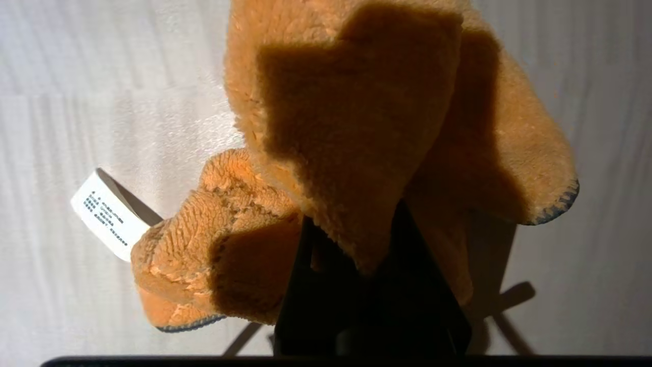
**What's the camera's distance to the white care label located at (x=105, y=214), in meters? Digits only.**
0.149

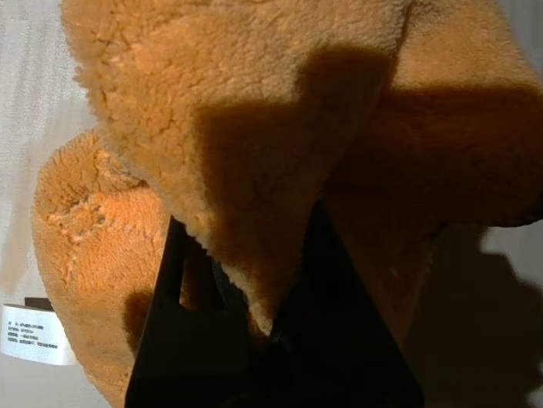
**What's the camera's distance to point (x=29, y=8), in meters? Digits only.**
0.205

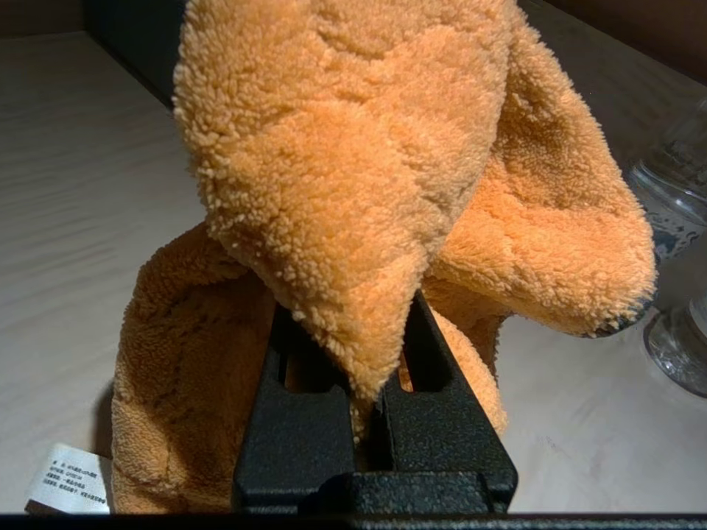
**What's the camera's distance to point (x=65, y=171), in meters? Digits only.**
0.297

